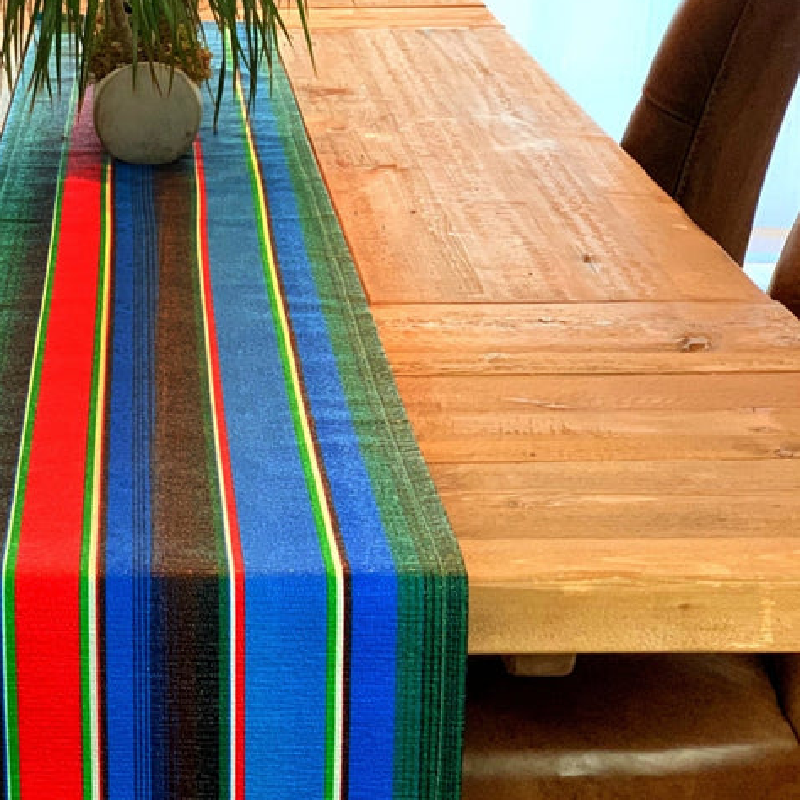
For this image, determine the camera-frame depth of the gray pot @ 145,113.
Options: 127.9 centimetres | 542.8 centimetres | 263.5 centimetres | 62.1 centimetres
263.5 centimetres
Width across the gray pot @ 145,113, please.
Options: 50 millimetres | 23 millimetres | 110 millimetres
110 millimetres
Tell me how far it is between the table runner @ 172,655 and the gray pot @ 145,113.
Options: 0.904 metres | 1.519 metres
0.904 metres
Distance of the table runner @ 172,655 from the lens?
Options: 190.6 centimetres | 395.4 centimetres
190.6 centimetres
